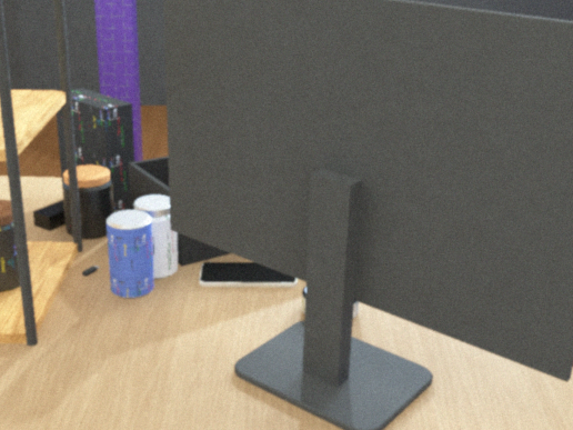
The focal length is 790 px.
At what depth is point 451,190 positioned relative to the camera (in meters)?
0.84

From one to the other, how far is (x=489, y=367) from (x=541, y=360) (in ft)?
0.77

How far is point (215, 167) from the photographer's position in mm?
1049

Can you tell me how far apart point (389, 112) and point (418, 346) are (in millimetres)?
390

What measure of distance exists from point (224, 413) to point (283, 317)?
242 mm

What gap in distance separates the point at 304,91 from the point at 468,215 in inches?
9.40

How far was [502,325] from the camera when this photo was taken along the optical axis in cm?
84.8

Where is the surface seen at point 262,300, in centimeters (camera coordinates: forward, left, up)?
(121.2, 3.6, -13.1)

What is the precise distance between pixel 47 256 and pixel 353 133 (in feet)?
2.08

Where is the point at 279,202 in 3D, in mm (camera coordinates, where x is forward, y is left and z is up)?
(997, 9, 15)

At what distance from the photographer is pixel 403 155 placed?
0.86 metres

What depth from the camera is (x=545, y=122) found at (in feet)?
2.47

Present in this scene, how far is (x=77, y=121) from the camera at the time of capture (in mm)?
1467

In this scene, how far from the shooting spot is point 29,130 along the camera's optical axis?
1051 millimetres

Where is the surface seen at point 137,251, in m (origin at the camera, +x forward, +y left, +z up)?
(1.173, 0.221, -0.054)

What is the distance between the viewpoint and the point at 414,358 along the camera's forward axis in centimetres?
107.6

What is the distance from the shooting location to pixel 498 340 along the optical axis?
33.75 inches
